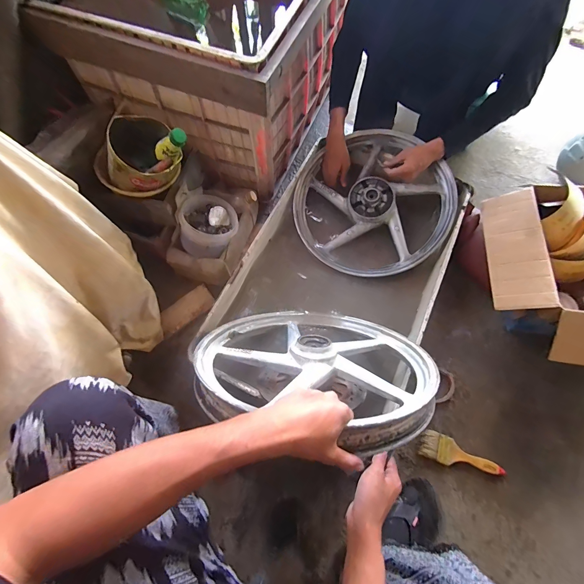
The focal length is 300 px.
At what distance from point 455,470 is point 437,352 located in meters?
0.278

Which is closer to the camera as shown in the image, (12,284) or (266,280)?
(12,284)

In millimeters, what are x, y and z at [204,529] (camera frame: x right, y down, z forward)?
(-124, 338, 431)

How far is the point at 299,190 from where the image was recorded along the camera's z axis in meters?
0.916

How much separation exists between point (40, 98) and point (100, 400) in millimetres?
858

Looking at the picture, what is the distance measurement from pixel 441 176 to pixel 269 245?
20.34 inches

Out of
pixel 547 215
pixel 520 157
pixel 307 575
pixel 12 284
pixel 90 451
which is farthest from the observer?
pixel 520 157

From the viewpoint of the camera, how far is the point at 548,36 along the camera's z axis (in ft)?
2.247

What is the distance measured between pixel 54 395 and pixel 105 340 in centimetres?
34.1

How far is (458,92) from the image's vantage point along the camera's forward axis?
0.834 metres

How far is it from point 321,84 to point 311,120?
0.121 metres

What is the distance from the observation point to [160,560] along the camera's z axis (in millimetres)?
359

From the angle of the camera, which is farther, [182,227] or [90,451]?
[182,227]

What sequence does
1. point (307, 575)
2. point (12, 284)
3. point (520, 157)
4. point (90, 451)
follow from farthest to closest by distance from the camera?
point (520, 157) → point (307, 575) → point (12, 284) → point (90, 451)

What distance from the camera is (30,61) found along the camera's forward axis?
0.712m

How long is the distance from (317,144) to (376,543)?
98.3 cm

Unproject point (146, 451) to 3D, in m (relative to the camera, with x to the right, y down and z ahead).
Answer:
(-0.139, 0.153, 0.290)

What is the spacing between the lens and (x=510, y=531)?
2.132 ft

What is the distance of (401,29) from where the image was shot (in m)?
0.795

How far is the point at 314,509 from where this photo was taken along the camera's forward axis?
0.676m

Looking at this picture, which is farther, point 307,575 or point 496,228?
point 496,228

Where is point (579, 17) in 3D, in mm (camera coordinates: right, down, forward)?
(1529, -1458, 1608)

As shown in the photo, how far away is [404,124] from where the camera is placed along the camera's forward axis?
1088 mm
